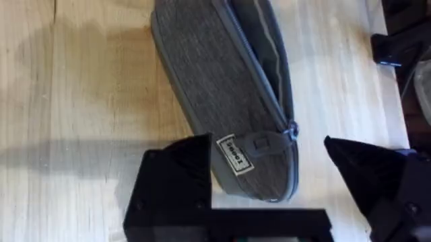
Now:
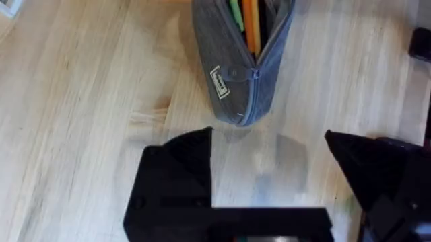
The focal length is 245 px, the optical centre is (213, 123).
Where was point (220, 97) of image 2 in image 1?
[237, 173]
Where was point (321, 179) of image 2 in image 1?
[348, 216]
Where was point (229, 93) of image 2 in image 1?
[252, 168]
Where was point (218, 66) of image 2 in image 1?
[228, 137]
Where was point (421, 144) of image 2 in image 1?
[408, 145]
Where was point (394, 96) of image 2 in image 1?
[376, 106]
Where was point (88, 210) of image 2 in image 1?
out of view
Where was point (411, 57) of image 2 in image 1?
[376, 64]
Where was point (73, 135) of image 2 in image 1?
out of view
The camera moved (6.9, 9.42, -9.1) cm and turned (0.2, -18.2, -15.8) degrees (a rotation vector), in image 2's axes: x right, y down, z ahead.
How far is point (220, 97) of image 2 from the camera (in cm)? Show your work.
Same point in image 1: (237, 173)
Lens distortion: small
With the camera's turn undone = (237, 173) rotated by (-0.2, 18.2, 15.8) degrees = (303, 194)
Shift in y = 194 - 97 = 97 px
Pixels from centre = 194 - 123 = 71 px
Depth = (focal length * move down - pixels from centre * move ahead) / shift = (245 * 9.42 - 71 * (-9.1)) / 97 = (2307.9 - (-646.1)) / 97 = 2954 / 97 = 30.5 cm
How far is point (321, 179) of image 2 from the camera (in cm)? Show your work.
Same point in image 1: (348, 216)
Lens distortion: small
With the camera's turn undone = (348, 216) rotated by (-0.2, 18.2, 15.8) degrees = (431, 295)
Shift in y = 295 - 179 = 116 px
Pixels from centre = 295 - 123 = 172 px
Depth = (focal length * move down - pixels from centre * move ahead) / shift = (245 * 9.42 - 172 * (-9.1)) / 116 = (2307.9 - (-1565.2)) / 116 = 3873.1 / 116 = 33.4 cm
